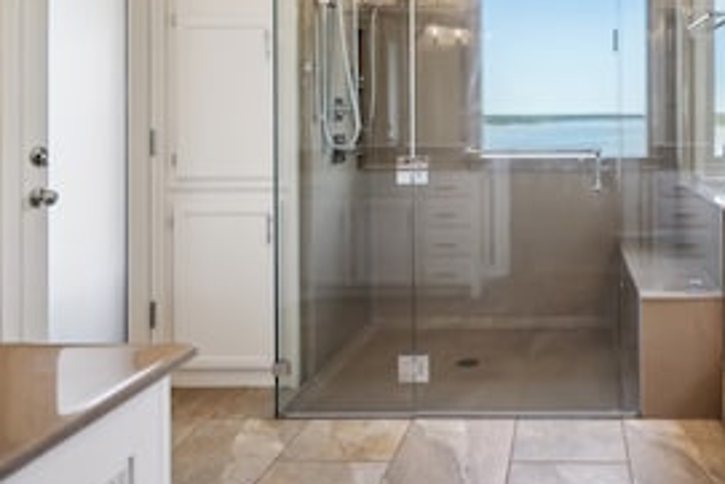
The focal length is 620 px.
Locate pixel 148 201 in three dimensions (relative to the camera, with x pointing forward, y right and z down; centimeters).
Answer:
(312, -85, -22)

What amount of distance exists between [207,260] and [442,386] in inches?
47.0

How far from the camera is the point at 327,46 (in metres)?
2.91

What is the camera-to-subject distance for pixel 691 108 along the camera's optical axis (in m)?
2.61

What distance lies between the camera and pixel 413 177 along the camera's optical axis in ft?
9.51

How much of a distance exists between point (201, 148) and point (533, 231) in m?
1.55

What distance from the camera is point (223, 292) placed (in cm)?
317

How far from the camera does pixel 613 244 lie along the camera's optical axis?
8.97ft

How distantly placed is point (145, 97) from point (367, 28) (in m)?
0.98

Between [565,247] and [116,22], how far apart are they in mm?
2158

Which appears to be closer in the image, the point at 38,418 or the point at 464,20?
the point at 38,418

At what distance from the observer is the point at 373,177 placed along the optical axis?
2.98 metres

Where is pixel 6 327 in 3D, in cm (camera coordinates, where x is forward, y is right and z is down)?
(253, -106, 23)

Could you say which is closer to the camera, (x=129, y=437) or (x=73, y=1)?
(x=129, y=437)

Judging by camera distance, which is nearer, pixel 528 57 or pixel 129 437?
pixel 129 437

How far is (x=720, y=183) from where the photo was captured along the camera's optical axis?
2.41m

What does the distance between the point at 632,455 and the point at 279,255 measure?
65.0 inches

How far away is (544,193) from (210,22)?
5.55 feet

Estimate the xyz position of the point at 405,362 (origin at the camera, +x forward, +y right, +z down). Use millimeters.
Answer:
(2897, 233, 500)

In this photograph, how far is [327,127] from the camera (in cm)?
298

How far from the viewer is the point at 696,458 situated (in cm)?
208
